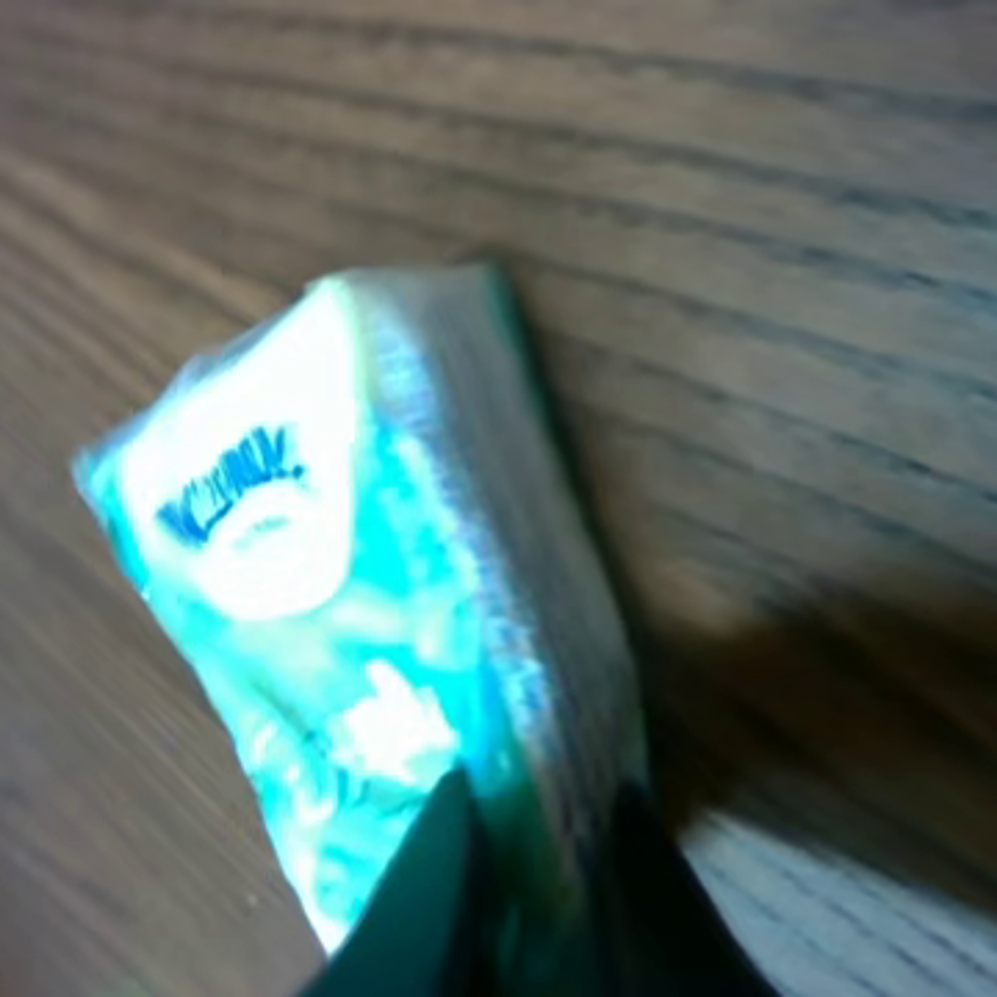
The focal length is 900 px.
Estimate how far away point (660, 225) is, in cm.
8.4
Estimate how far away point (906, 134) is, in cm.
7.0
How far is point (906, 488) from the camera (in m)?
0.08
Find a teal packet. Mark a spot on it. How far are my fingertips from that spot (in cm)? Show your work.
Where the fingertips would meet: at (566, 824), depth ≈ 9.5 cm
Teal packet: at (333, 499), depth ≈ 8.3 cm
Forward = object depth - fingertip depth = 8.3 - 9.5 = -1.2 cm
Right of the fingertips ≈ -2.1 cm
Down from the fingertips ≈ -3.4 cm
Distance = √(forward² + right² + down²) = √((-1.2)² + (-2.1)² + (-3.4)²) = 4.2 cm
